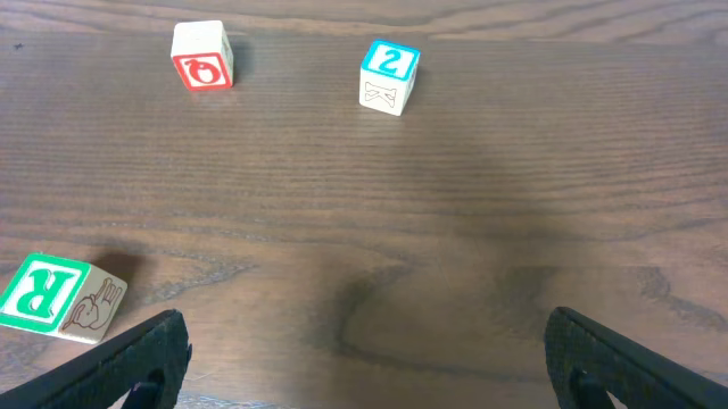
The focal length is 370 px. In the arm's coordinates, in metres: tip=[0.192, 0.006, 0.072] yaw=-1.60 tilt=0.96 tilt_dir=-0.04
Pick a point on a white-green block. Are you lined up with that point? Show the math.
White-green block: pixel (61, 297)
Going straight down, the gripper lands at: (357, 372)
Offset right in the image ≈ -0.122 m
Offset up in the image ≈ 0.023 m
Image right, in the arm's axes = (cos(yaw), sin(yaw)) = (cos(-1.60), sin(-1.60)) = (-0.029, -1.000)
Image up, in the arm's axes = (-sin(yaw), cos(yaw)) = (1.000, -0.029)
Move = offset right · image right + offset up · image up = -0.122 · (-0.029, -1.000) + 0.023 · (1.000, -0.029) = (0.027, 0.121) m
New position = tip + move = (0.192, 0.006) + (0.027, 0.121) = (0.219, 0.127) m
Length of the move = √(0.027² + 0.121²) = 0.124 m
Lined up (within 0.02 m)? 0.124 ≥ 0.02, so no
